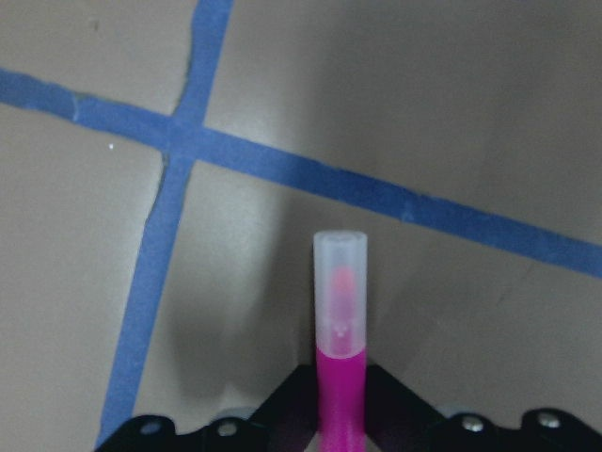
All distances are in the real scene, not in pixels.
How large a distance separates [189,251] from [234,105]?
0.047 m

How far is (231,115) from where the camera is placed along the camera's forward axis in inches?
5.13

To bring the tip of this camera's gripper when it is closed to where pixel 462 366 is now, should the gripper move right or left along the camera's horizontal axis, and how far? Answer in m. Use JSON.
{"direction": "right", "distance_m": 0.042}

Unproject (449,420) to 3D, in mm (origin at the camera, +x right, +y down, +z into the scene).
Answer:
(37, 48, 110)

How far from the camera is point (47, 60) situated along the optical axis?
0.413 ft

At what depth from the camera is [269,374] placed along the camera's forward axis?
0.148 m

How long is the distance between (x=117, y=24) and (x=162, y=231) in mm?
61

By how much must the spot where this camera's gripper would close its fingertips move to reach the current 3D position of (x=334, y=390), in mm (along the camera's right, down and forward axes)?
(-3, -9, -29)

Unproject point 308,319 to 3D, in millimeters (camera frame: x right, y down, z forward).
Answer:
(2, 30, 144)

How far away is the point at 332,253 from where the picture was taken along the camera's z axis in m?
0.128

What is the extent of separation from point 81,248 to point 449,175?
118 mm

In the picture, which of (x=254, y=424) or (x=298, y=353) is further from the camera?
(x=298, y=353)

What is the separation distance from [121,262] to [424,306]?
0.099 meters

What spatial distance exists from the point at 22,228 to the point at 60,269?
0.67 inches

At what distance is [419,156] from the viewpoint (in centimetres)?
13.4

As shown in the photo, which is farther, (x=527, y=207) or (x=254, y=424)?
(x=527, y=207)

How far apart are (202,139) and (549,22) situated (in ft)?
0.353

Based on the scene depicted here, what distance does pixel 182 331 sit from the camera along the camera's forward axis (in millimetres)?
144

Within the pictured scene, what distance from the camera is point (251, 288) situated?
0.142 metres

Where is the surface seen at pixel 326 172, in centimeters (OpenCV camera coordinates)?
(0.7, -1.7, 13.4)

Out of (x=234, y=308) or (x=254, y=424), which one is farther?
(x=234, y=308)

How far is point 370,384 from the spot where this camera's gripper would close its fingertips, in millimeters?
31

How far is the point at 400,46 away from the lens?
0.127 m

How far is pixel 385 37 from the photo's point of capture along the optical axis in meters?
0.127
